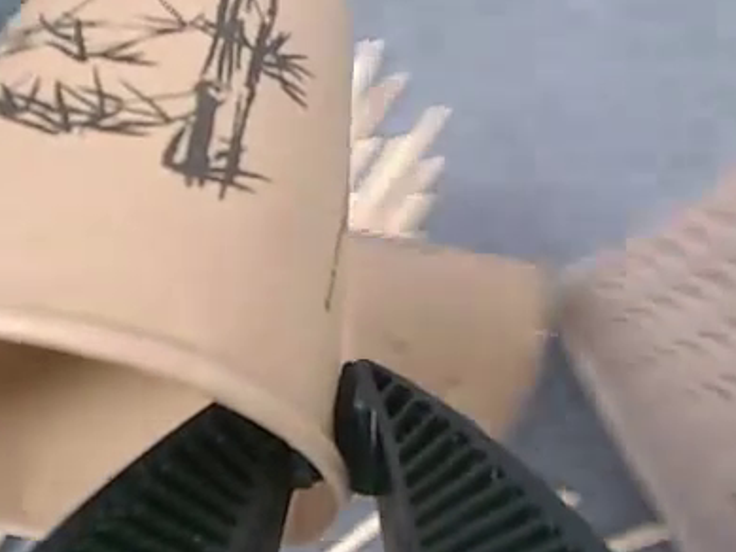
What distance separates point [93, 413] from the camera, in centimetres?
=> 15.7 cm
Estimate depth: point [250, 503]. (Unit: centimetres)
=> 10.2 cm
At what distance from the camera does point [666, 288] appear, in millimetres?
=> 257 mm
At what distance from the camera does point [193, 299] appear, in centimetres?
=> 9.9 cm
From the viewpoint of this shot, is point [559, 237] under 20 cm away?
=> no
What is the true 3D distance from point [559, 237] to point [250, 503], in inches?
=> 10.8 in
